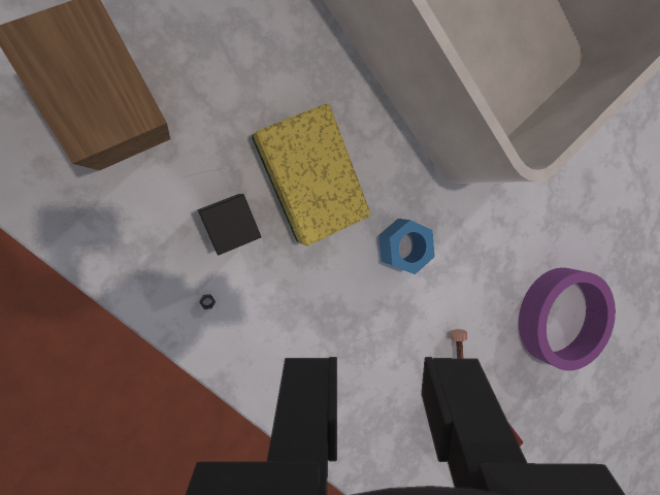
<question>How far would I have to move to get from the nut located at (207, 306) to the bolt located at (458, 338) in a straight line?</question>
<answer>I get 214 millimetres.</answer>
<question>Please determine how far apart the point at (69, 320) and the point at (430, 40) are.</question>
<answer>Approximately 1126 millimetres.</answer>
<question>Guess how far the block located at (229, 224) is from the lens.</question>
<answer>Maybe 281 millimetres.</answer>
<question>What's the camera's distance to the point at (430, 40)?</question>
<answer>257 millimetres.</answer>
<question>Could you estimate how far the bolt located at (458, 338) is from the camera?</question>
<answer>The bolt located at (458, 338) sits about 375 millimetres away.</answer>
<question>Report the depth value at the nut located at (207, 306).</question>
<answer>I'd estimate 310 millimetres.</answer>
